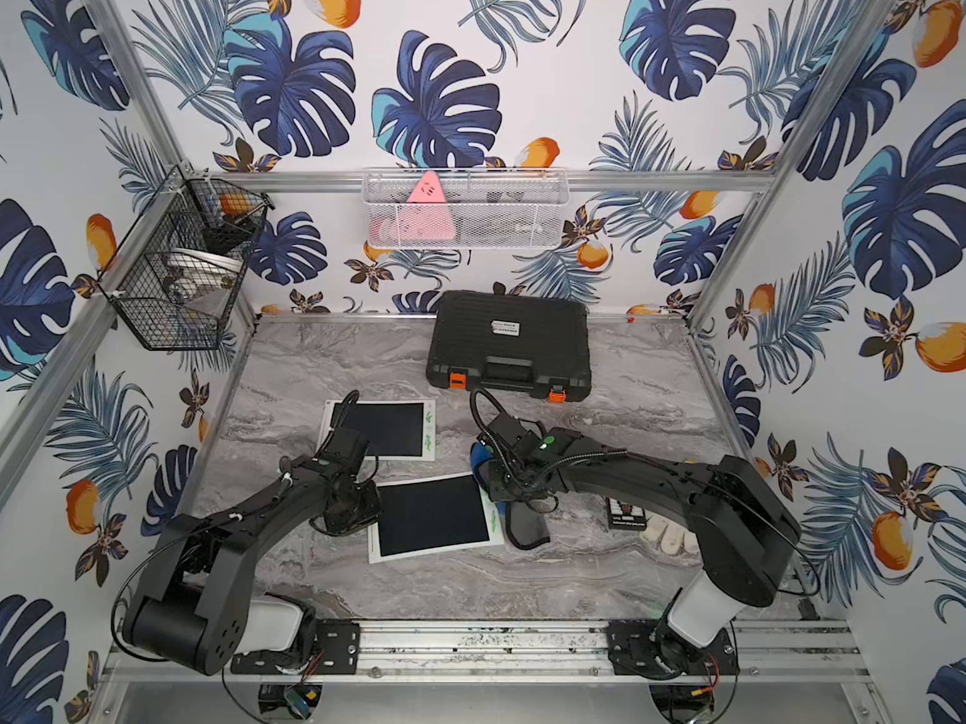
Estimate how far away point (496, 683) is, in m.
0.732
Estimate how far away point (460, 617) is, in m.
0.797
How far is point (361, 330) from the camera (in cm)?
122.0
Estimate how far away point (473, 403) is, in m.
0.727
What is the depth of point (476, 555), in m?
0.860
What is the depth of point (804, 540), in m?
0.889
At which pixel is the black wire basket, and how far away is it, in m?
(177, 283), 0.847 m
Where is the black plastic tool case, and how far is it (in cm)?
(495, 341), 110.9 cm
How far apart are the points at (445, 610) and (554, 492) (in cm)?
33.2
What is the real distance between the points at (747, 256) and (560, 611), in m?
0.882
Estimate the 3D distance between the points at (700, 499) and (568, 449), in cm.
18.0
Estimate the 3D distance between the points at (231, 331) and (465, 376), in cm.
62.6
